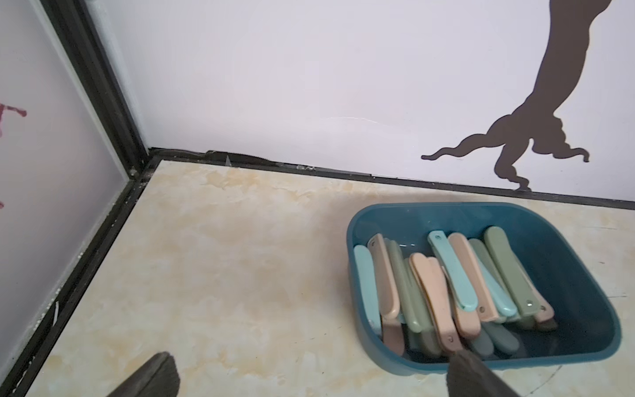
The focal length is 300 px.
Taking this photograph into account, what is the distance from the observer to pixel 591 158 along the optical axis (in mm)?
474

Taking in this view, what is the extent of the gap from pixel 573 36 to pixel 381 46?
224 millimetres

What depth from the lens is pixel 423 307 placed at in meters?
0.302

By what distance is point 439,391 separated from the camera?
275 millimetres

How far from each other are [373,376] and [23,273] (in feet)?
1.232

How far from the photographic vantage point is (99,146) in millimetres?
400

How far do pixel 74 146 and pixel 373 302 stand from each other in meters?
0.399

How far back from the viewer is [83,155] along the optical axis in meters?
0.374

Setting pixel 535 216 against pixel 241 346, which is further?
pixel 535 216

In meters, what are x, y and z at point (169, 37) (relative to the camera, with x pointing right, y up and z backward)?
(-0.187, 0.189, -0.370)

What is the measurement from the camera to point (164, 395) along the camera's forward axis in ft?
0.306

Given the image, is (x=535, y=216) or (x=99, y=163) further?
(x=99, y=163)

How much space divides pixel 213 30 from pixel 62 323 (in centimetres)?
34.5

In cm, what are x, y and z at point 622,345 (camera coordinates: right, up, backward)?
(32.4, -14.7, -32.3)

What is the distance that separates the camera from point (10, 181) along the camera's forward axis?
287 mm

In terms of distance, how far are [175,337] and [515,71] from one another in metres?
0.490

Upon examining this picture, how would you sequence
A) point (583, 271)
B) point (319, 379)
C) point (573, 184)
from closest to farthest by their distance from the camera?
1. point (319, 379)
2. point (583, 271)
3. point (573, 184)

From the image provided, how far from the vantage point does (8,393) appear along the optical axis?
0.264m

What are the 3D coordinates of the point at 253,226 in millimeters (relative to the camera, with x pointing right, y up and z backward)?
(-82, -34, -375)

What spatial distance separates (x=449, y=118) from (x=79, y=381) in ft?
1.663

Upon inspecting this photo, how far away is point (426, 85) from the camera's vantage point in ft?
1.314

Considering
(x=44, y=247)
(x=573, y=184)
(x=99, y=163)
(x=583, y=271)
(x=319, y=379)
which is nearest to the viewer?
(x=319, y=379)
